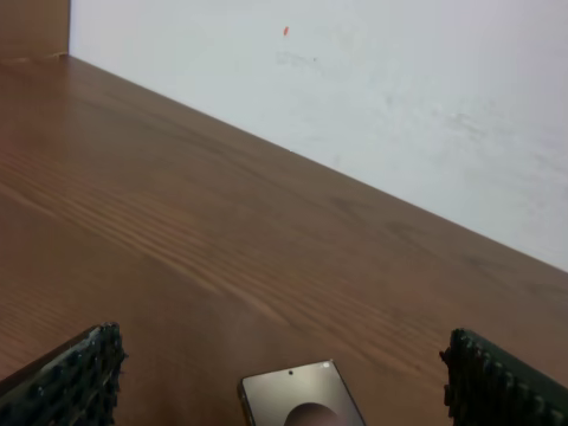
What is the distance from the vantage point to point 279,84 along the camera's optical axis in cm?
58.4

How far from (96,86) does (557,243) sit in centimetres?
75.3

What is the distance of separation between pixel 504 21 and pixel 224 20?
380mm

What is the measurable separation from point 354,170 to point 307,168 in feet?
0.266

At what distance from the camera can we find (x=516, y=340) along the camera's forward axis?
0.408 metres

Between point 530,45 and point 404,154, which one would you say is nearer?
point 530,45

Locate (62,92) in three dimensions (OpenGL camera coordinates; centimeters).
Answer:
(-30.3, 16.4, -53.0)

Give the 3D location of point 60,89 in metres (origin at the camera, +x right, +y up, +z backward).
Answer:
(-0.310, 0.172, -0.538)

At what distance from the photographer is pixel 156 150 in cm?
48.5

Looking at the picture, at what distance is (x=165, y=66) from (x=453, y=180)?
489 mm

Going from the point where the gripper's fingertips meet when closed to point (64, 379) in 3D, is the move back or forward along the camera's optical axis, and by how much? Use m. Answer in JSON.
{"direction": "back", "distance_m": 0.022}

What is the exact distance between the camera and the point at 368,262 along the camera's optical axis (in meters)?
0.437

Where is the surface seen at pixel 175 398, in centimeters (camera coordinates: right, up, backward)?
(-6.8, -11.6, -24.2)

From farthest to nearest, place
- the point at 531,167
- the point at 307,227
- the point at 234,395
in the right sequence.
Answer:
the point at 531,167 → the point at 307,227 → the point at 234,395

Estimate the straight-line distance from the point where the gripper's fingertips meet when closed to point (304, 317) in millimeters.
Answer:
246

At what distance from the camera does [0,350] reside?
0.232 metres

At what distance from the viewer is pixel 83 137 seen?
17.88 inches

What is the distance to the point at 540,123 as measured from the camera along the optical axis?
0.519 metres

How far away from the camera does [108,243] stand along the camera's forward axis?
33.1 centimetres

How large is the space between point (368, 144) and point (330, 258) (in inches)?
9.62

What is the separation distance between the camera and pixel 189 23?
58.0cm

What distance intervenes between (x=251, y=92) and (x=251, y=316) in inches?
15.54

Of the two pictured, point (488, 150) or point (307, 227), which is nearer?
point (307, 227)

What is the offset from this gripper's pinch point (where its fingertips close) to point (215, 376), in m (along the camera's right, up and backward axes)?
(-0.047, -0.078, -0.167)

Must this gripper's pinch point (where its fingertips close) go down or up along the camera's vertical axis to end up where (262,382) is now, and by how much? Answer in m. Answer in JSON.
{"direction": "down", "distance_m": 0.080}

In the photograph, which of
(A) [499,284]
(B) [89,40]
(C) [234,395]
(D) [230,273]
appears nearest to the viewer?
(C) [234,395]

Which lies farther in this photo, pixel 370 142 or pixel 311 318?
pixel 370 142
